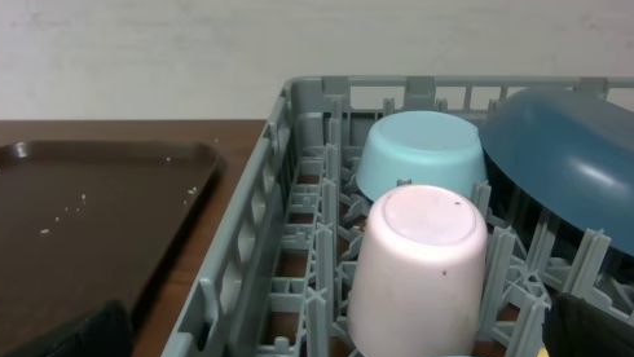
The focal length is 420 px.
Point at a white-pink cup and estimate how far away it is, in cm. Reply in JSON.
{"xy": [418, 278], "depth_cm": 18.6}
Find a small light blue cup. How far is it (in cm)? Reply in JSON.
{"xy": [425, 150], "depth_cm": 32.2}
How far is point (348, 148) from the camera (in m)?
0.494
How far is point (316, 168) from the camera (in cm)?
47.0
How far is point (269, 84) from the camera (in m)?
0.594
